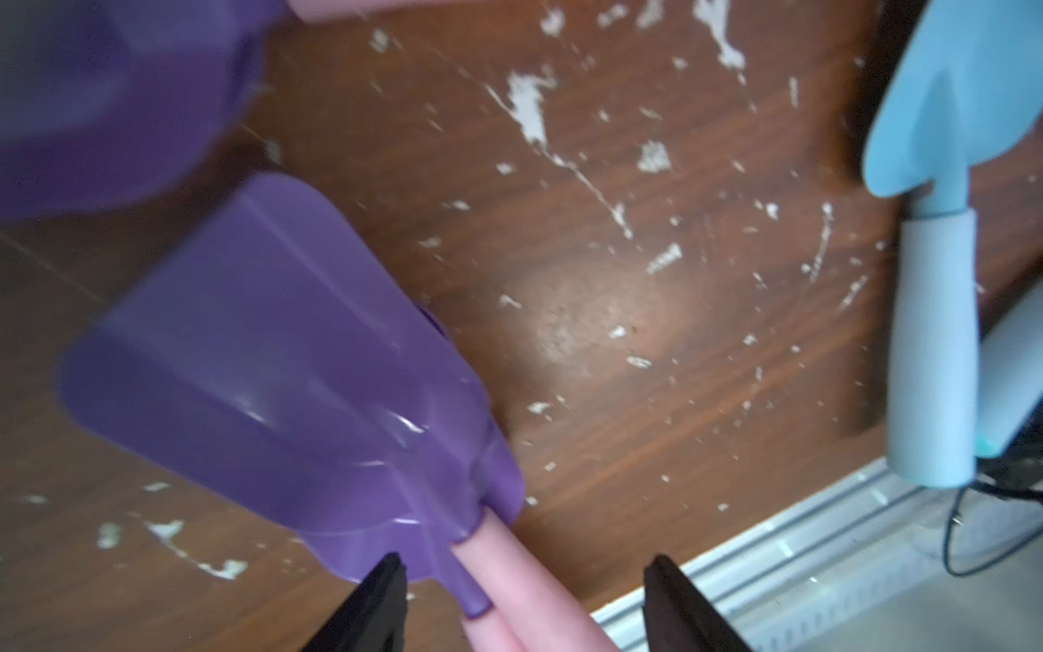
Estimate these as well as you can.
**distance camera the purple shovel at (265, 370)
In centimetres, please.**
10.2 centimetres

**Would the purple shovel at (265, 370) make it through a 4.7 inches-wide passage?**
Yes

